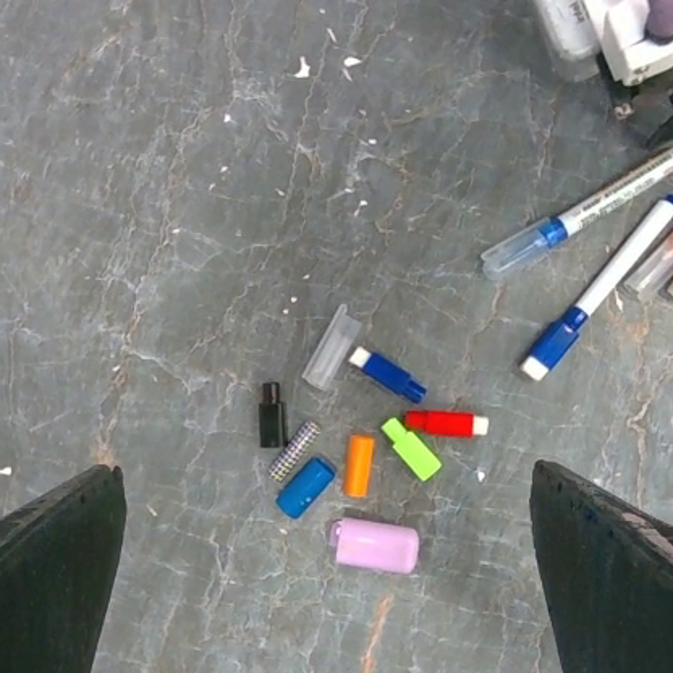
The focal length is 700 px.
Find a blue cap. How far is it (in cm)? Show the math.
Location: (314, 476)
Edges: (283, 511), (327, 462)
Size in the image = √((327 - 283)² + (511 - 462)²) = 66 px
Physical size ≈ 3.4 cm
Distance = focal length · physical size / size in the image = 700 · 3.4 / 66 = 36.1 cm
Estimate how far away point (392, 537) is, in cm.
34.8
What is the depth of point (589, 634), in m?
0.113
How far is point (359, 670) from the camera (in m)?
0.370
